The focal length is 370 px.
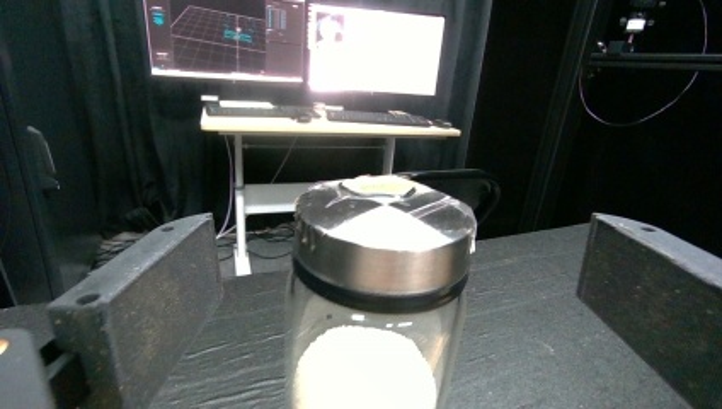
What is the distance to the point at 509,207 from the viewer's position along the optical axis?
1340 millimetres

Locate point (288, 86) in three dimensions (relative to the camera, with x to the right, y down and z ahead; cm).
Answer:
(-35.8, -59.1, 183.0)

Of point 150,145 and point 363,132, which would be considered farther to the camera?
point 150,145

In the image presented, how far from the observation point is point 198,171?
1.854 m

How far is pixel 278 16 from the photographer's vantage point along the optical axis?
1700mm

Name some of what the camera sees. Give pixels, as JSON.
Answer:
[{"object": "jar", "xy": [380, 299]}]

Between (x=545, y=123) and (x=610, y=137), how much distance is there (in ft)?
0.654

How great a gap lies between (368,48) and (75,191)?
1446mm

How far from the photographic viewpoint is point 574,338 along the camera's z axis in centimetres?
23.0

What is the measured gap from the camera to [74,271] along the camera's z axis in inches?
55.95

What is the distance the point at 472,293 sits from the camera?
0.267 metres

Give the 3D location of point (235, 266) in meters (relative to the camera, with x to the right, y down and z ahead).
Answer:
(-0.552, 0.270, 1.630)

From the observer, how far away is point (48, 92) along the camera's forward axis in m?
1.316

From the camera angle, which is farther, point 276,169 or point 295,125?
point 276,169

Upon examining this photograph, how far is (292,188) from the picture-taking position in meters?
1.621

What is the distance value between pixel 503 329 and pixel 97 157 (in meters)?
2.010

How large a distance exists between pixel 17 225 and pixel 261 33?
1182 millimetres
